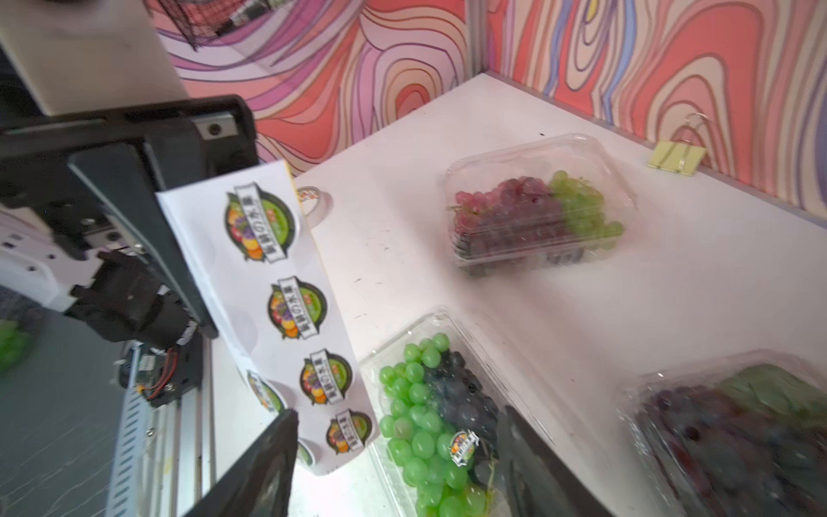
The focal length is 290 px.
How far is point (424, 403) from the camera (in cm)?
26.9
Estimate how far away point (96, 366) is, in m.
0.46
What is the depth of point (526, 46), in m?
0.60
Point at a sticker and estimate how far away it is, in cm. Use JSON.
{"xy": [259, 221], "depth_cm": 8.4}
